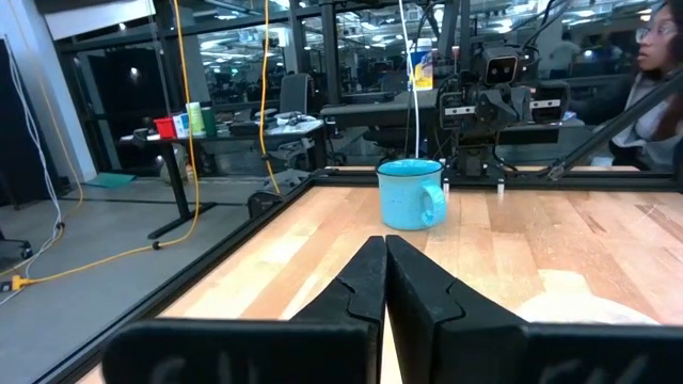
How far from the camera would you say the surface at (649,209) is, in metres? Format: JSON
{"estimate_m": 0.56}
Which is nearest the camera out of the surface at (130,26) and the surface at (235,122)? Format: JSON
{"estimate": "surface at (235,122)"}
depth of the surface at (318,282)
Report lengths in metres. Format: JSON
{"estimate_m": 0.44}
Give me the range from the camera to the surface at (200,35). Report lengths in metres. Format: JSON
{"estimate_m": 3.63}
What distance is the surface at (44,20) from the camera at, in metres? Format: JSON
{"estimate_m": 3.62}
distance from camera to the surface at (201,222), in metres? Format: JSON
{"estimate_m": 2.80}
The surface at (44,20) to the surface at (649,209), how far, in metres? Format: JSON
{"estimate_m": 5.13}
